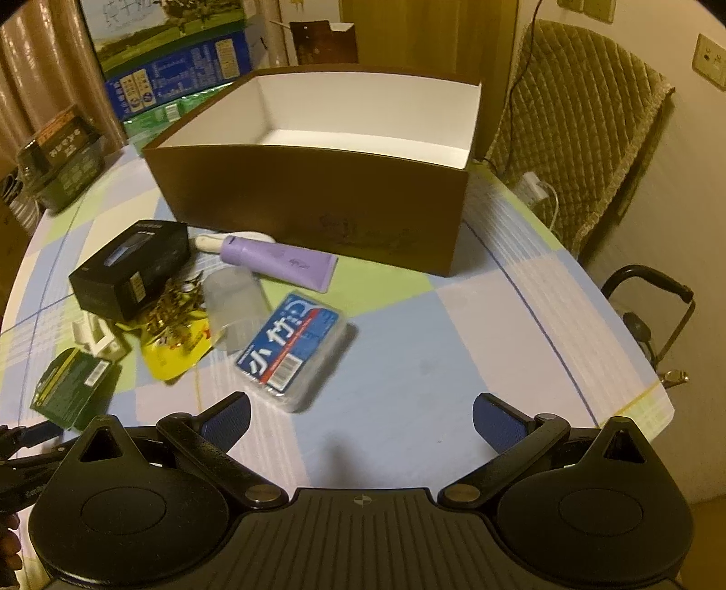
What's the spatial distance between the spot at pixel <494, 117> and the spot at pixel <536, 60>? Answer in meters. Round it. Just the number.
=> 0.23
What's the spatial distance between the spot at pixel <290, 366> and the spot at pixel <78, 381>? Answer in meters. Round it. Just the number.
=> 0.22
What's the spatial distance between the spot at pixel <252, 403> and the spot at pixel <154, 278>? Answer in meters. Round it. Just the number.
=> 0.16
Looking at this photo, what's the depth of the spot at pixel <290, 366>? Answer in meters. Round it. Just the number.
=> 0.25
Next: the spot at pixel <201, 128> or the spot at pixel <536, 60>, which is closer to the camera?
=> spot at pixel <201, 128>
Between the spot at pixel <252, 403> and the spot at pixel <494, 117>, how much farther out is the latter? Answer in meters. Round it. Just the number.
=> 0.51
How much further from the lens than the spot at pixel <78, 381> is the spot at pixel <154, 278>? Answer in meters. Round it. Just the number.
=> 0.06
